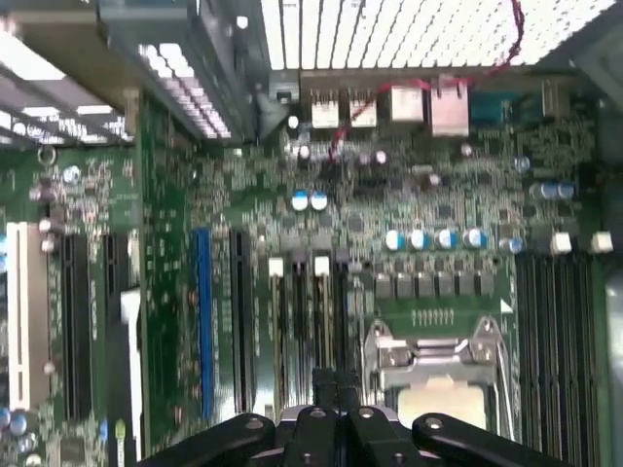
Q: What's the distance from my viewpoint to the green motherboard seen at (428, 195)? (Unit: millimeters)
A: approx. 197 mm
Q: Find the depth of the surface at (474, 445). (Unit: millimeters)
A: approx. 95 mm
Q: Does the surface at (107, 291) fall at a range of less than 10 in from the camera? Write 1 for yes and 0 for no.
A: 1
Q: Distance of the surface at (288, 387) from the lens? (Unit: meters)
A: approx. 0.192 m
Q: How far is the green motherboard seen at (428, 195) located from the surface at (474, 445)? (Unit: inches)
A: approx. 5.0 in
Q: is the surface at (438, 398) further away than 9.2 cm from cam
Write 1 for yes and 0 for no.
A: 1
